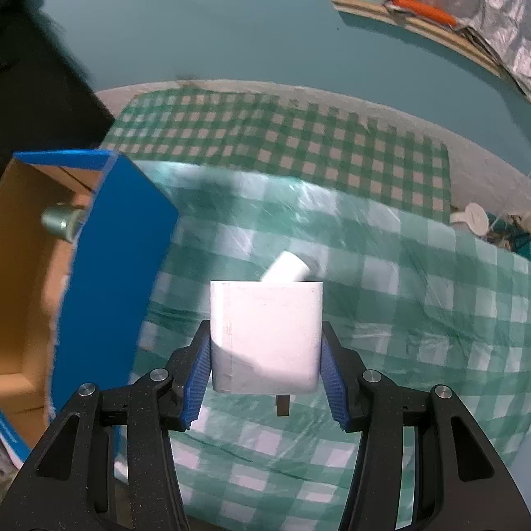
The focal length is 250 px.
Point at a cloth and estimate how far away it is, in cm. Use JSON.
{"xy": [353, 153], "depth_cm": 61.0}
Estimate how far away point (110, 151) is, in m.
0.133
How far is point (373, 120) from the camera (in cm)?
60.7
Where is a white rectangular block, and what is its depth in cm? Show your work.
Position in the image: (265, 329)
Edge pixels: (211, 337), (320, 338)
Size in the image = sqrt((320 - 211)**2 + (338 - 337)**2) = 109 px
Physical size ~ 4.5 cm
Depth = focal length * physical size / size in the image = 250 * 4.5 / 109 = 10.3 cm
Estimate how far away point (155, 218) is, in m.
0.203
